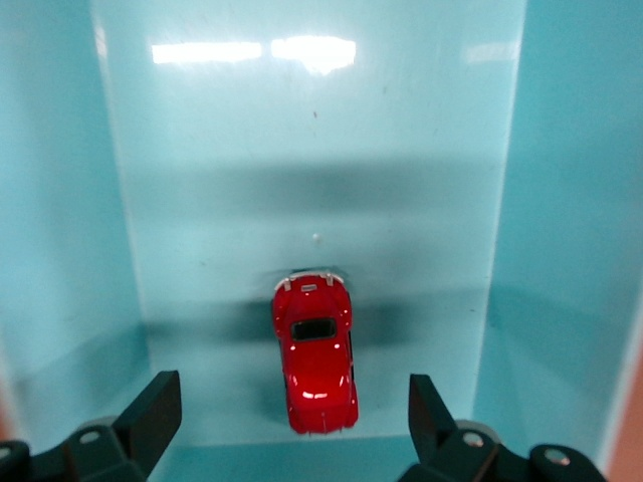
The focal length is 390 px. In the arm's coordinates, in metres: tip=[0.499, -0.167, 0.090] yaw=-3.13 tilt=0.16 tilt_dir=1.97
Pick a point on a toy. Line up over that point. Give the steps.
Toy: at (316, 363)
Spot straight below the gripper: (297, 332)
Gap right in the image ≈ 0.010 m
Gap up in the image ≈ -0.016 m
Image right, in the arm's axes = (cos(yaw), sin(yaw)) = (cos(-3.13), sin(-3.13)) = (-1.000, -0.012)
Image up, in the arm's axes = (-sin(yaw), cos(yaw)) = (0.012, -1.000)
Move = gap right × image right + gap up × image up = 0.010 × (-1.000, -0.012) + (-0.016) × (0.012, -1.000) = (-0.010, 0.016) m
New position = tip + move = (0.499, -0.167) + (-0.010, 0.016) = (0.489, -0.151) m
Length of the move = √((-0.010)² + 0.016²) = 0.019 m
Lined up to begin with (within 0.02 m)? 0.019 < 0.02, so yes
